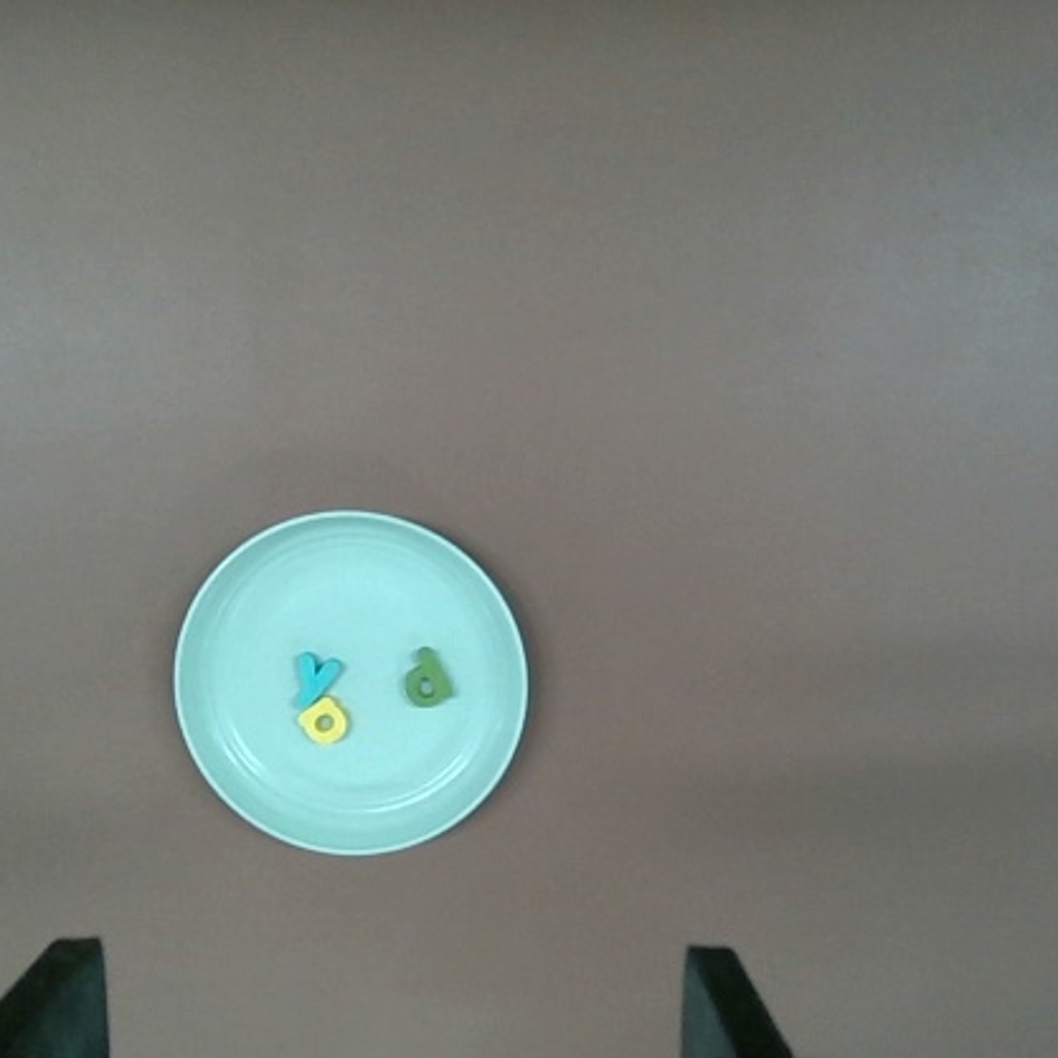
Find the true width of the green plate @ [361, 795]. Answer in mm. A rough figure will do. 200 mm
Compute the depth of the green plate @ [361, 795] in camera coordinates. Answer in mm. A rough figure will do. 580 mm
